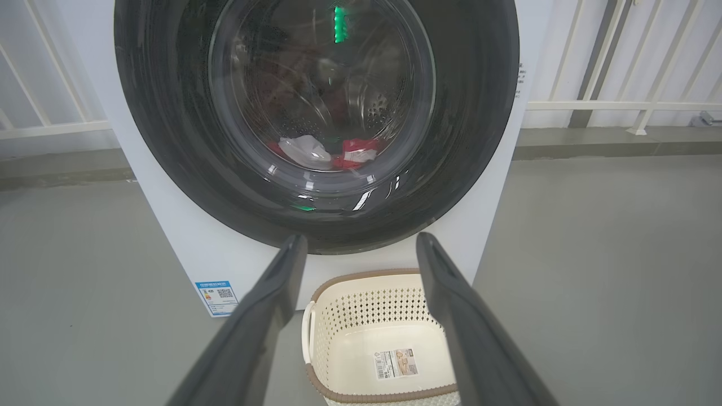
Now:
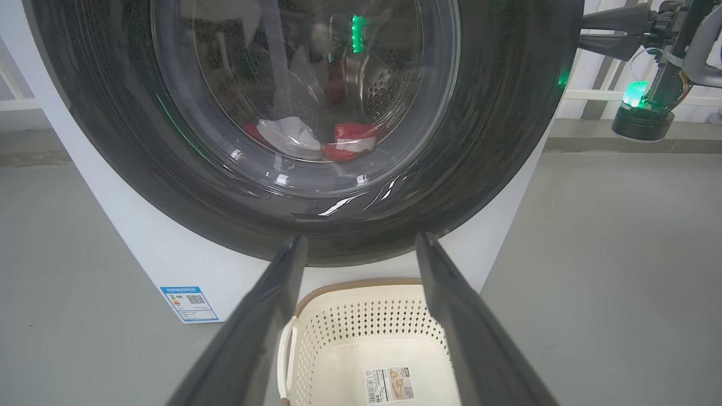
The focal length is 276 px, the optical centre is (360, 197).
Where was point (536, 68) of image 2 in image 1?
[493, 93]
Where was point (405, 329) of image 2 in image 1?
[408, 316]
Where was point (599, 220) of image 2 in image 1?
[584, 219]
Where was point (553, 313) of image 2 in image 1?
[541, 300]
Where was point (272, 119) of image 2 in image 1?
[291, 137]
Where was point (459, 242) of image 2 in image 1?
[450, 235]
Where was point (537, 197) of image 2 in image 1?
[527, 200]
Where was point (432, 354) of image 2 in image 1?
[433, 337]
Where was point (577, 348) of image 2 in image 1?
[563, 329]
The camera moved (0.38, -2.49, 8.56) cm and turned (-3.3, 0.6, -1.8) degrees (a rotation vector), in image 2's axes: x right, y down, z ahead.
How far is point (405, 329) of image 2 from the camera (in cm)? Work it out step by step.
Match in image 1: (408, 316)
Lens distortion: small
Corrected for the turn = (408, 316) rotated by (3.3, -0.6, 1.8) degrees = (401, 299)
Disparity in y = 299 − 329 = -30 px
Pixels from centre = 299 − 197 = 102 px
Depth = (focal length × move down − pixels from centre × move ahead) ÷ disparity = (276 × (-2.49) − 102 × 8.56) ÷ (-30) = (-687.24 − 873.12) ÷ (-30) = -1560.36 ÷ (-30) = 52.0 cm
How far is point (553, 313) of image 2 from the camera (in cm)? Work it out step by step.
Match in image 1: (541, 300)
Lens distortion: small
Corrected for the turn = (541, 300) rotated by (3.3, -0.6, 1.8) degrees = (530, 287)
Disparity in y = 287 − 313 = -26 px
Pixels from centre = 287 − 197 = 90 px
Depth = (focal length × move down − pixels from centre × move ahead) ÷ disparity = (276 × (-2.49) − 90 × 8.56) ÷ (-26) = (-687.24 − 770.4) ÷ (-26) = -1457.64 ÷ (-26) = 56.1 cm
